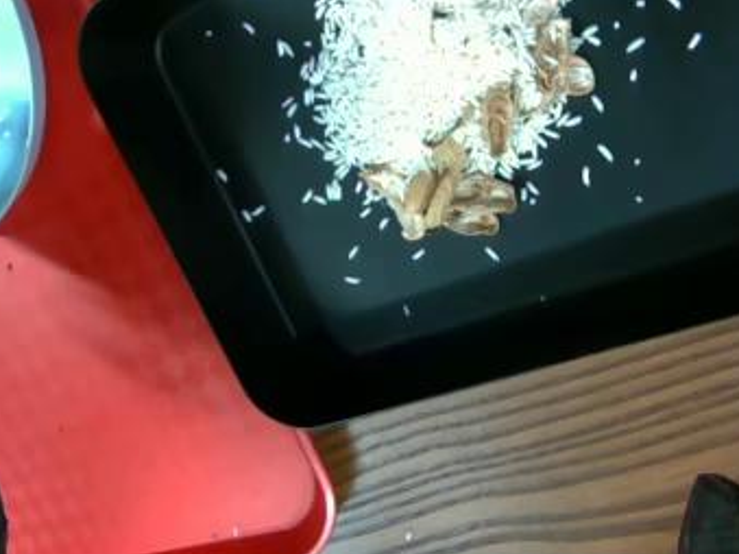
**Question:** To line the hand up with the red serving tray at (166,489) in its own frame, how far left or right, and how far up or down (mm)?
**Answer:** It's 97 mm left and 207 mm down.

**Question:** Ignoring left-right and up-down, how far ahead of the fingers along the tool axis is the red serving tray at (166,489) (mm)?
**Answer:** It's 221 mm.

